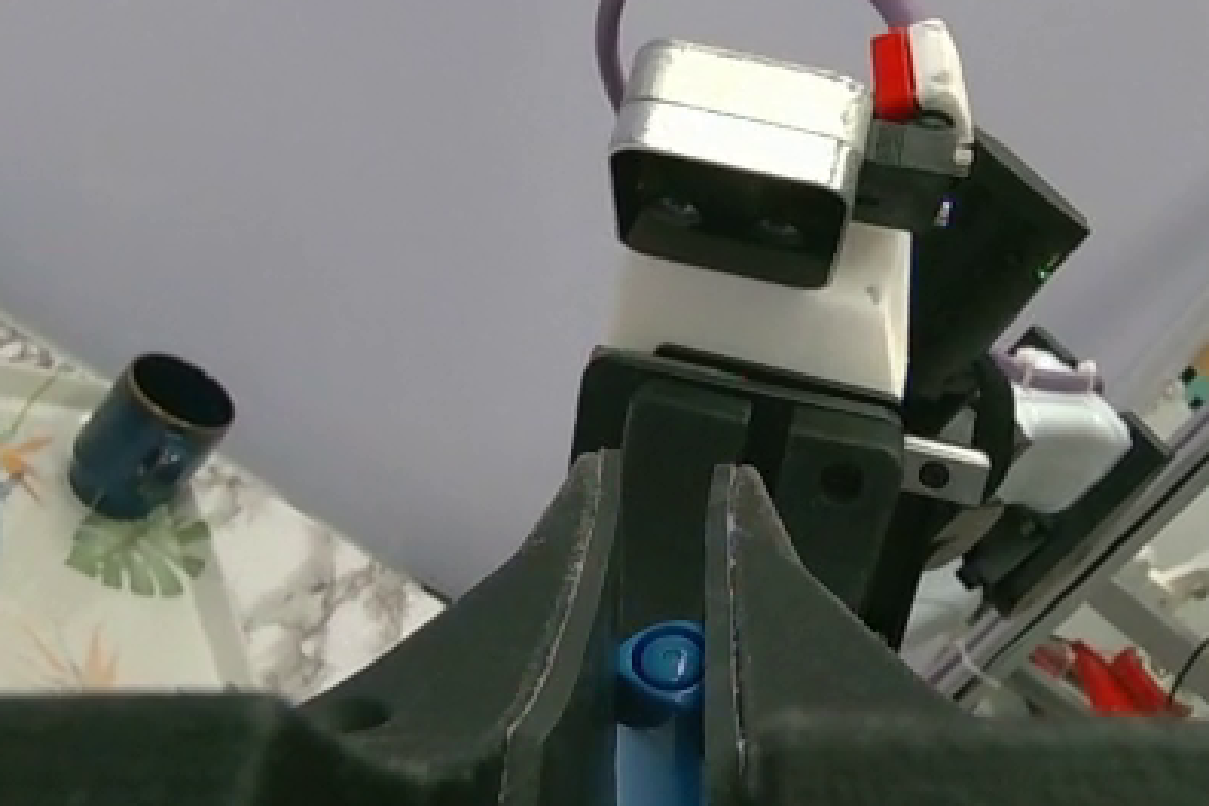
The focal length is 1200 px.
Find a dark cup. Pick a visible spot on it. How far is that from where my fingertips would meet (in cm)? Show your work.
Where the fingertips would meet: at (674, 492), depth ≈ 14.9 cm
Dark cup: at (163, 410), depth ≈ 67.9 cm
Forward = object depth − fingertip depth = 67.9 − 14.9 = 53.0 cm
Right of the fingertips ≈ -31.5 cm
Down from the fingertips ≈ 2.1 cm
Straight-line distance = √(forward² + right² + down²) = √(53.0² + (-31.5)² + 2.1²) = 61.7 cm
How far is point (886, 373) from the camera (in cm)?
23.0
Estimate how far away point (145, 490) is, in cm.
66.4
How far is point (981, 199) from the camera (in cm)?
28.2
